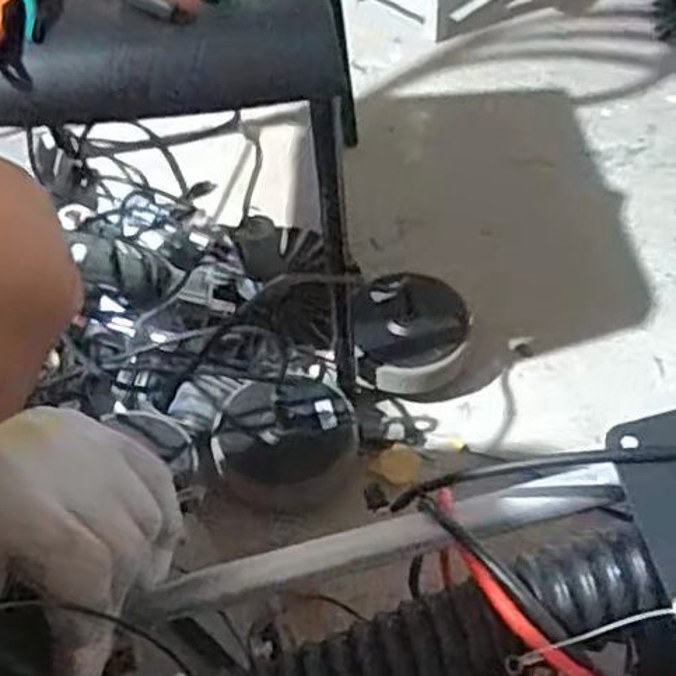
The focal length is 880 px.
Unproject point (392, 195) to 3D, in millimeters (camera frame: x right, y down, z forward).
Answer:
(78, -196, 1237)

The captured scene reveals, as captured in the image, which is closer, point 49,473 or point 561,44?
point 49,473

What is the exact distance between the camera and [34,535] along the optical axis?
0.864ft

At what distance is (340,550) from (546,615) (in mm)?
96

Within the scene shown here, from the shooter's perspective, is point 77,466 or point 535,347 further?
point 535,347

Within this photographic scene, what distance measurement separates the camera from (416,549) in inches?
14.20

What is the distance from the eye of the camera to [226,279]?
3.595 feet

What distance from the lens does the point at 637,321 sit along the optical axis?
1.075 metres

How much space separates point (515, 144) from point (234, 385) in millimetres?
587

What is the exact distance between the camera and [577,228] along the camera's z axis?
1181 millimetres

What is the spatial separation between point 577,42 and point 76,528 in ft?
4.442

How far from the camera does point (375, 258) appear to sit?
1.184m

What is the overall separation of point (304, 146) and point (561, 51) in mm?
446

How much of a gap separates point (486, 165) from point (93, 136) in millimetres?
565

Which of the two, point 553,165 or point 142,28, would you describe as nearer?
point 142,28

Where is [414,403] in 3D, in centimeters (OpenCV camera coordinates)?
(8.7, 7.5, 97.3)

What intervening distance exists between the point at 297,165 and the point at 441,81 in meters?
0.255

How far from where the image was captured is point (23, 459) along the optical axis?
286mm

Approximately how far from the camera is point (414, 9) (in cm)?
145.6

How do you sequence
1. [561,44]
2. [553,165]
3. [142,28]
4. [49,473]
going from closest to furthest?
[49,473], [142,28], [553,165], [561,44]

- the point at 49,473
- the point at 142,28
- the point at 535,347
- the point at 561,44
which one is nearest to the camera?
the point at 49,473

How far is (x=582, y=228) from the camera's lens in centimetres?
117.7

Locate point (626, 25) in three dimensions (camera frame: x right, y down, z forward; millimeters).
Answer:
(474, -508, 1453)
